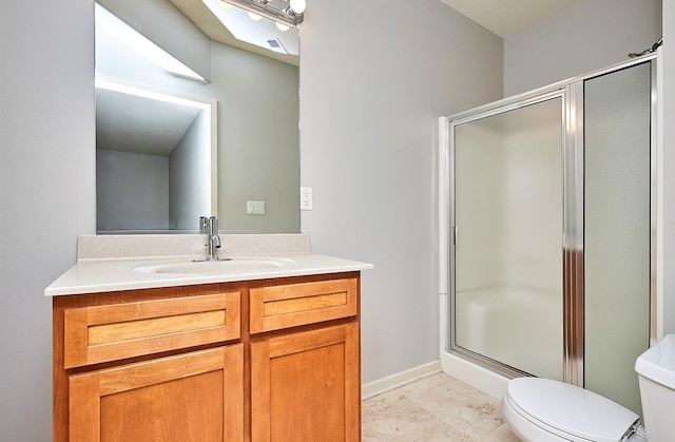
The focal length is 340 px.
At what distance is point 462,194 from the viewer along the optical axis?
2.18 m

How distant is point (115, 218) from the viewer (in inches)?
53.2

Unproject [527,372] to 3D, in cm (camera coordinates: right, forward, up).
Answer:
(104, 184, -83)

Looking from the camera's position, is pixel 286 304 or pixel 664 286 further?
pixel 664 286

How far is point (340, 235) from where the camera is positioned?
184 cm

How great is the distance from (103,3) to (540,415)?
2265mm

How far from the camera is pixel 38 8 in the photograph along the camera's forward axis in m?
1.22

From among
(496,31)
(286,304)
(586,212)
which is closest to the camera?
(286,304)

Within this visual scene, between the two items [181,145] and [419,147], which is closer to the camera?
[181,145]

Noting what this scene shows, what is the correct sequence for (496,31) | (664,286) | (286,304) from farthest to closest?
(496,31) → (664,286) → (286,304)

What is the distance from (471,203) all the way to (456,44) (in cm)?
116

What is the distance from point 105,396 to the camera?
828mm

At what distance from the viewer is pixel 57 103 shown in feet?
4.09

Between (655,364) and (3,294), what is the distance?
2063mm

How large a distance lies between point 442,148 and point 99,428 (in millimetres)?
2149

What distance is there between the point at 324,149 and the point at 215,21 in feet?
2.52

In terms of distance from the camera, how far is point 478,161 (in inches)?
82.7

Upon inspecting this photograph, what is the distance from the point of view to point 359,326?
1.24 meters

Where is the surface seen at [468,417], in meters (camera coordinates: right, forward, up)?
(0.67, 1.71, -0.99)

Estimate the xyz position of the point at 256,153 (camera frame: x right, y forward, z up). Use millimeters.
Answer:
(-397, 1660, 333)

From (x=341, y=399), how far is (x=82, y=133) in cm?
138

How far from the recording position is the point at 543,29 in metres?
2.48

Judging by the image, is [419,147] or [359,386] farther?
[419,147]
